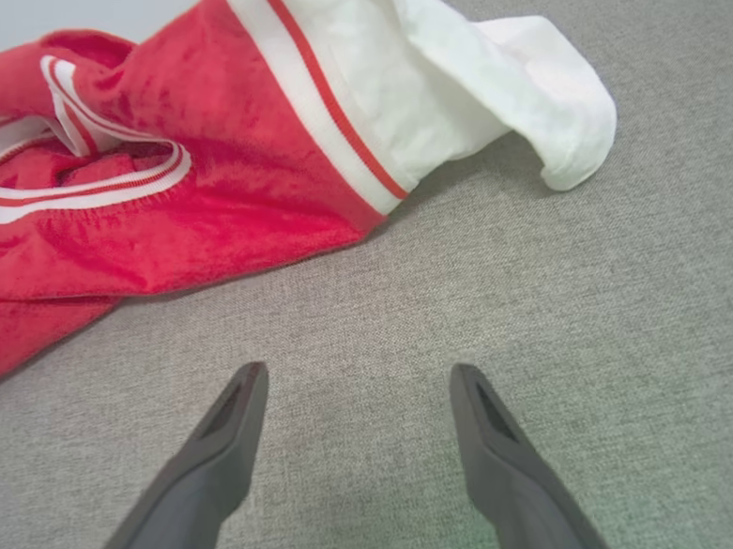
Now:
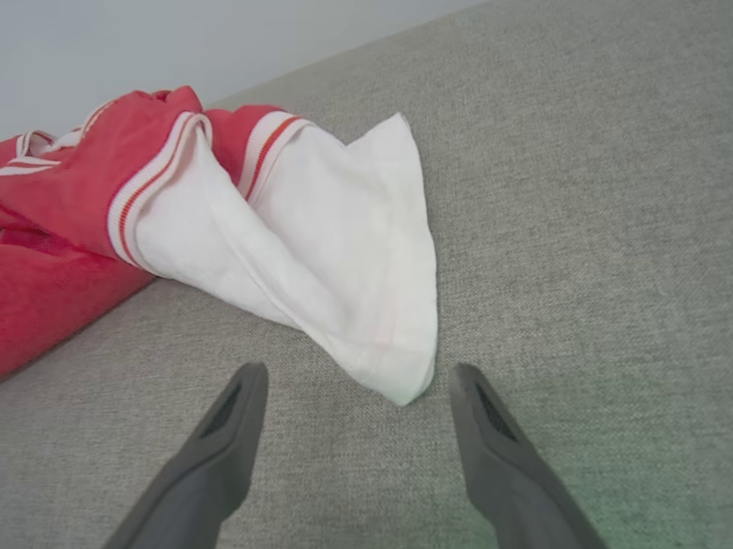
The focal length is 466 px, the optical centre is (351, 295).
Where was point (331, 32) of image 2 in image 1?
hidden
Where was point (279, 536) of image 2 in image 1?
[120, 430]
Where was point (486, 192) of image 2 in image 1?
hidden
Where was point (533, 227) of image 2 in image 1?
hidden
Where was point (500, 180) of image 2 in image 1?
hidden
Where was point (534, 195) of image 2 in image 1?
hidden
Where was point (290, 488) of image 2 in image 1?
[129, 397]
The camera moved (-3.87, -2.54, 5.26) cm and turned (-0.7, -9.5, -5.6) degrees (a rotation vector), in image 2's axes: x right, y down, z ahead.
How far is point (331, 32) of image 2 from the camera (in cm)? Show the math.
In image 1: hidden, so can't triangulate
Depth: about 48.4 cm
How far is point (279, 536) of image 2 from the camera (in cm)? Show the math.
In image 1: (120, 430)
Lens distortion: small
With the camera's turn undone = (120, 430) rotated by (0.7, 9.5, 5.6) degrees = (199, 397)
Parallax in y = 397 - 536 = -139 px
Pixels from centre = 397 - 295 = 102 px
Depth = (focal length * move down - pixels from centre * move ahead) / parallax = (466 * (-2.54) - 102 * 5.26) / (-139) = (-1183.64 - 536.52) / (-139) = -1720.16 / (-139) = 12.4 cm
